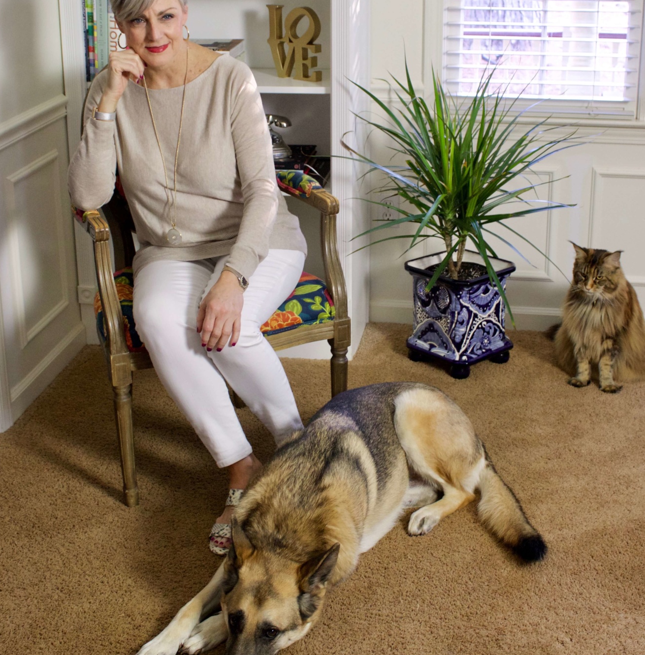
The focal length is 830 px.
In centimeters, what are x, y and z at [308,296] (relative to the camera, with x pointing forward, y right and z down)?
(229, -4, -9)

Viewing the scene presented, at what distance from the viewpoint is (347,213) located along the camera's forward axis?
115 inches

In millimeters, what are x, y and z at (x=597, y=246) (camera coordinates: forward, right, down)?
(3160, 1050, -308)

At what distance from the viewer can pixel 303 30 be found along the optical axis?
9.98 ft

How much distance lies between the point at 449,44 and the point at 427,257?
0.79 m

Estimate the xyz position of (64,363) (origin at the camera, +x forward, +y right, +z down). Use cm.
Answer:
(301, -94, 13)

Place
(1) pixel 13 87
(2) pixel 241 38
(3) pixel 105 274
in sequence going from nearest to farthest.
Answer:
(3) pixel 105 274 < (1) pixel 13 87 < (2) pixel 241 38

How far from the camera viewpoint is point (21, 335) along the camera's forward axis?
267cm

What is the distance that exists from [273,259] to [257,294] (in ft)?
0.46

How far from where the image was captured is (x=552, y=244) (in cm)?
319

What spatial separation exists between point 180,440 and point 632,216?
1.86 metres

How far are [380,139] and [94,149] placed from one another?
136 cm

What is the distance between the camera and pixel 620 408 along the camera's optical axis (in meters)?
2.70

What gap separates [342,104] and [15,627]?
1888mm

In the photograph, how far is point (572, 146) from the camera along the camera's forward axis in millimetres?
3079

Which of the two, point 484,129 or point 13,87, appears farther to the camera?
point 484,129

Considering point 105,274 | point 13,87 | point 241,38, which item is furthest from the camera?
point 241,38

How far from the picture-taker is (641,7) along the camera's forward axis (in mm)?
2925

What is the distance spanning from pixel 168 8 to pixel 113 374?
3.00 feet

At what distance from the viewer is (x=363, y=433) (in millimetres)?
1971

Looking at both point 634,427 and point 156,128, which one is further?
point 634,427

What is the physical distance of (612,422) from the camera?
2.61 metres

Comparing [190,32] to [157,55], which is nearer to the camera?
[157,55]
